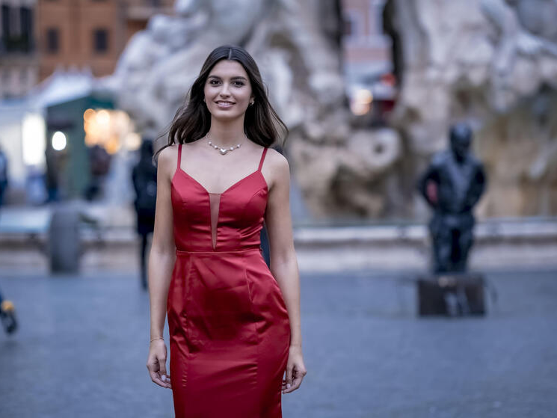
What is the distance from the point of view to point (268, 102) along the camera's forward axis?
3.38 metres

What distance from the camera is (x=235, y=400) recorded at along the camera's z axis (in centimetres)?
313

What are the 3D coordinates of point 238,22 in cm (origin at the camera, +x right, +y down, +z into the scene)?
(-69, -318, 1715)

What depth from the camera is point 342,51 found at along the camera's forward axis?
64.5 ft

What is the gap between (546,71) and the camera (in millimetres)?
16315

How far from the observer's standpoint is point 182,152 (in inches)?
128

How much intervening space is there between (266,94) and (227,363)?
91cm

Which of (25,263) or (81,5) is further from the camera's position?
(81,5)

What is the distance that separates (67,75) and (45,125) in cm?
498

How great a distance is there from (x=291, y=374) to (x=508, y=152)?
1528 centimetres

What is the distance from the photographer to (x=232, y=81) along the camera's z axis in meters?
3.23

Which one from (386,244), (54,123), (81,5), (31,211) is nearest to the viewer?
(386,244)

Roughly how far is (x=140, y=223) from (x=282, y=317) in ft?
26.0

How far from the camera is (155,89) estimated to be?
17.4 m

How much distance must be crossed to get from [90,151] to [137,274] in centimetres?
2029

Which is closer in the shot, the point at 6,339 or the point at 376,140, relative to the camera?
the point at 6,339

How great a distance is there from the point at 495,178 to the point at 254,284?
15.5m

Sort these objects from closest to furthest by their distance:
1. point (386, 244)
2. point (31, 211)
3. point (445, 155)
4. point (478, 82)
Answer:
point (445, 155) → point (386, 244) → point (478, 82) → point (31, 211)

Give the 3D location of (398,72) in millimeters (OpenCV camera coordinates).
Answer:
(2397, -2742, 20229)

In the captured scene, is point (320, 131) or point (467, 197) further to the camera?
point (320, 131)

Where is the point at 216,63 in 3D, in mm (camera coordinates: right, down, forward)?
(-199, -466, 3228)

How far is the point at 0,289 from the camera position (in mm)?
11948

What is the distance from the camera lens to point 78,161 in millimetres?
28914
